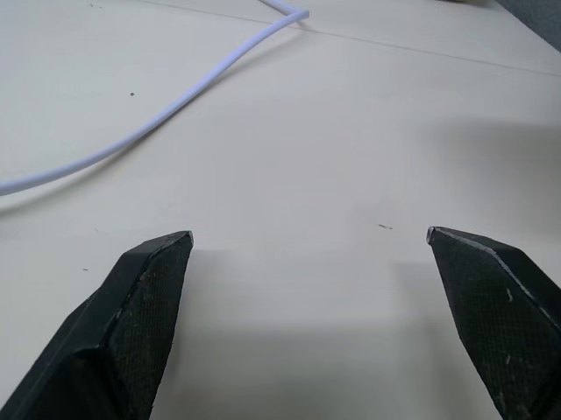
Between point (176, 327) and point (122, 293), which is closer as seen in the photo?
point (122, 293)

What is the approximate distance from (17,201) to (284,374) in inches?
4.10

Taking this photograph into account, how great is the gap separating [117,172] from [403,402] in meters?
0.121

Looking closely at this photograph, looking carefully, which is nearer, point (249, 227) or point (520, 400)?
point (520, 400)

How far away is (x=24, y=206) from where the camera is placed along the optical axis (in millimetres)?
116

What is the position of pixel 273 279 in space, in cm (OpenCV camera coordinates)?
(-0.1, 2.2, 10.9)

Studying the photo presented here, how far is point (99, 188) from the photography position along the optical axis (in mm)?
125

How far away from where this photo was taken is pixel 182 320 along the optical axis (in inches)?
3.61

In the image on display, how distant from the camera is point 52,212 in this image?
11.5cm

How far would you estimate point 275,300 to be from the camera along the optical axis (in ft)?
0.343

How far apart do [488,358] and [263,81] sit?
0.162 m

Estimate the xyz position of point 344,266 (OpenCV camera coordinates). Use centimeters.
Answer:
(2.3, 1.9, 11.6)

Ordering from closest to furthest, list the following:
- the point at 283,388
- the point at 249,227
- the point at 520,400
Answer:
1. the point at 520,400
2. the point at 283,388
3. the point at 249,227

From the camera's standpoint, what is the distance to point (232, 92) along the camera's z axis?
17.8 centimetres

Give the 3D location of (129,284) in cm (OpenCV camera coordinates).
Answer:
(-2.8, 1.4, 6.6)

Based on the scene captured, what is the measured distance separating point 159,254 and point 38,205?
0.068m

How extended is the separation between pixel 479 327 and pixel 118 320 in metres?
0.075

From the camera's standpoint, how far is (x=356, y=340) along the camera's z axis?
0.102 m

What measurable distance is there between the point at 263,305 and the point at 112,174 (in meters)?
0.077

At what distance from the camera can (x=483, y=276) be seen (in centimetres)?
7.6

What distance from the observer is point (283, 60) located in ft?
0.676

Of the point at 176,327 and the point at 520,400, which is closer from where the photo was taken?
the point at 520,400

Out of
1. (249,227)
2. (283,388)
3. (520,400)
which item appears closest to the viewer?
(520,400)
